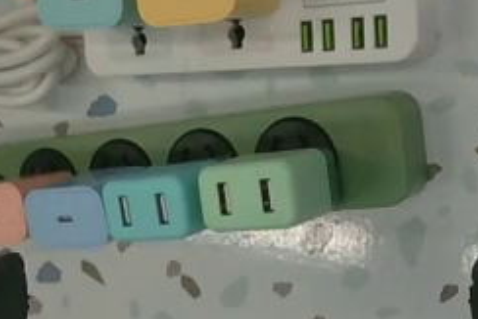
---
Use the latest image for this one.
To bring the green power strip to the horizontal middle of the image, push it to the left.
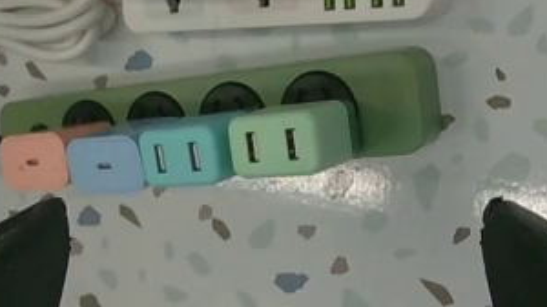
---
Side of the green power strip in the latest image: right.
